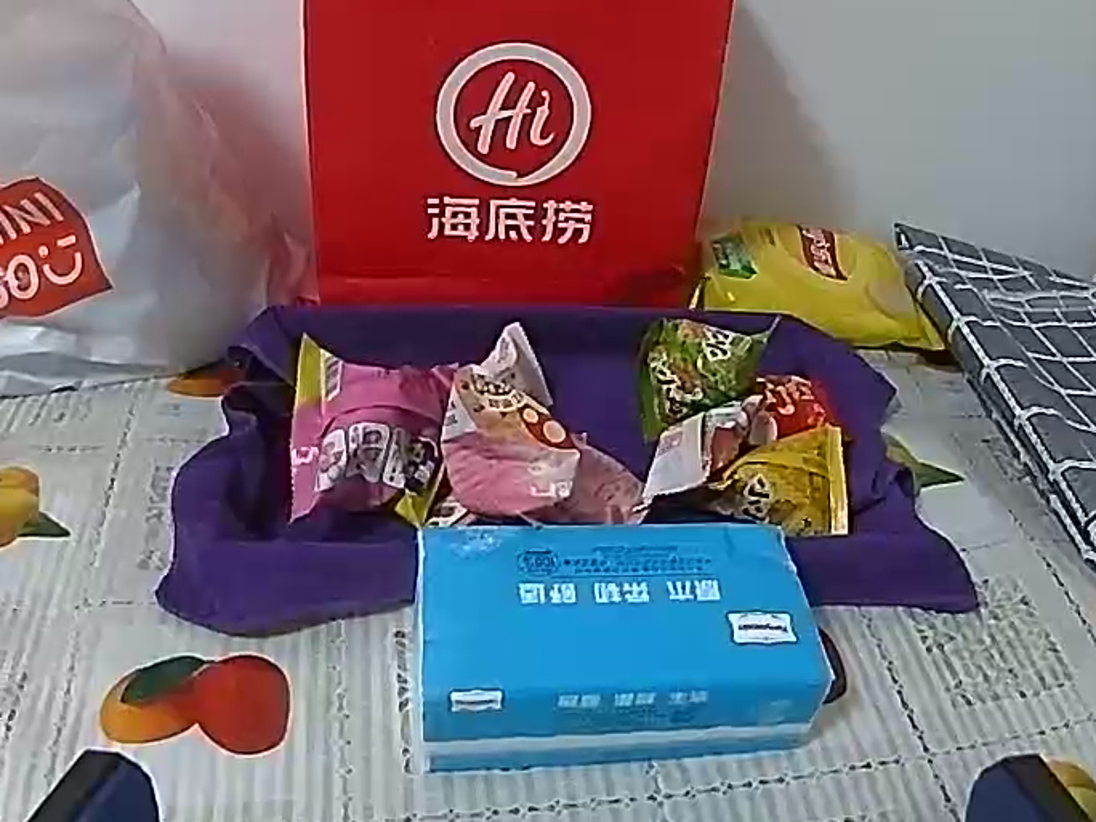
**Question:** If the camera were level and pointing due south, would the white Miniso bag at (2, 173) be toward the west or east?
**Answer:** East

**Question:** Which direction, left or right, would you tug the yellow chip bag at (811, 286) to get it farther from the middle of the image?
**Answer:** Right

